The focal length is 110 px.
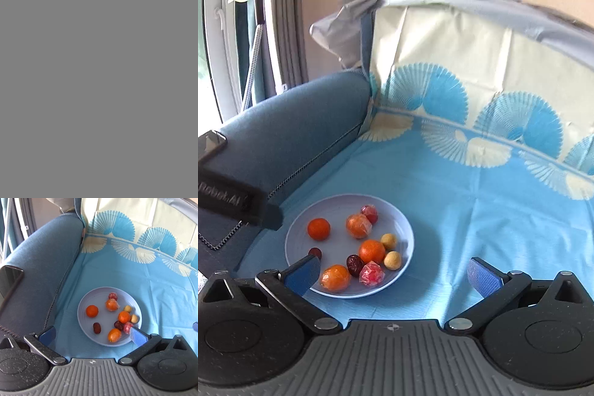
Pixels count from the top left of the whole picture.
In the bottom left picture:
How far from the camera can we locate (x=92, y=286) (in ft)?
1.33

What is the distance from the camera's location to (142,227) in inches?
19.98

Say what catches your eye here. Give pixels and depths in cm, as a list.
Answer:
- blue sofa armrest [36,271]: 24.0 cm
- pale lilac plate [85,304]: 34.0 cm
- dark phone [5,292]: 16.9 cm

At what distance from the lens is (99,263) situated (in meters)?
0.49

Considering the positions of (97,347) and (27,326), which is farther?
(97,347)

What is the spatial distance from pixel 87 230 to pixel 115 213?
0.600 feet

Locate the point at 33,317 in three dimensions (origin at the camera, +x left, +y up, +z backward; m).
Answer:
(0.142, -0.044, -0.215)

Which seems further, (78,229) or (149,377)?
(78,229)

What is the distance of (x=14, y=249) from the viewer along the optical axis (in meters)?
0.57

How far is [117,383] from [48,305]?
272 mm

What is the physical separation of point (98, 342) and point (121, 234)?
1.814 feet

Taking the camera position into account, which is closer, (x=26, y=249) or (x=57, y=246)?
(x=26, y=249)

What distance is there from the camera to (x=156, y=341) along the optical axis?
80 millimetres

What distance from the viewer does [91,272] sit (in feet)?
1.47

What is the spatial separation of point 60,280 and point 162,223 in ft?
2.02

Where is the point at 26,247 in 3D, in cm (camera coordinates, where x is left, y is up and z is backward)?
(21.2, 14.8, -26.1)

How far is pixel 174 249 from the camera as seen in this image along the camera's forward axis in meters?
0.55

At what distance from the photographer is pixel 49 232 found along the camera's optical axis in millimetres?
335
